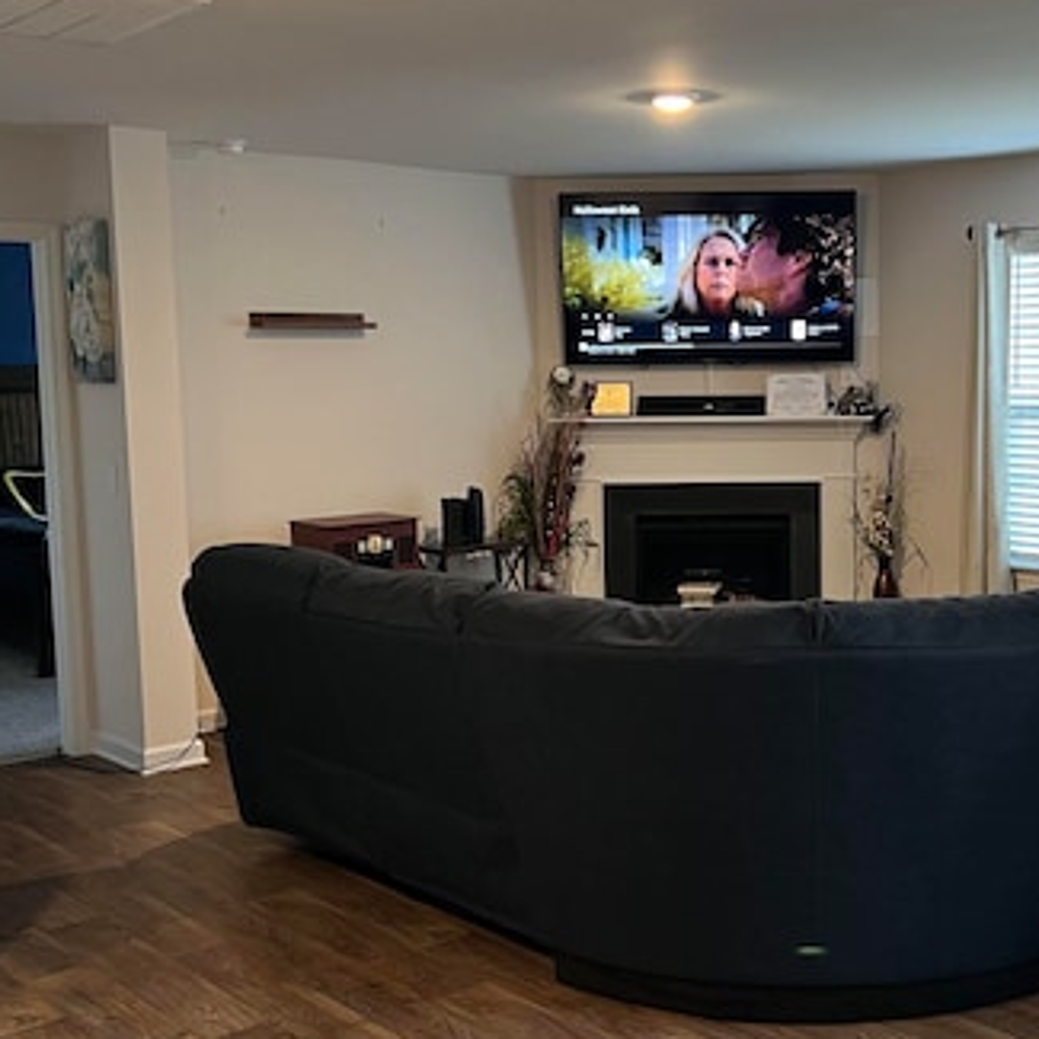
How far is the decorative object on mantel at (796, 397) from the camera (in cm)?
726.2
